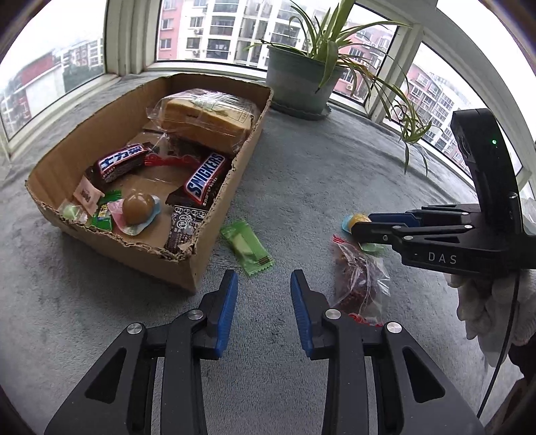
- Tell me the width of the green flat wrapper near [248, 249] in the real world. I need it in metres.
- 0.022 metres
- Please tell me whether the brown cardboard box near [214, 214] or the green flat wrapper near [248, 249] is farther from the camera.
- the green flat wrapper
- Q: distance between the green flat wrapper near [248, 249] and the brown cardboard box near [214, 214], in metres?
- 0.062 metres
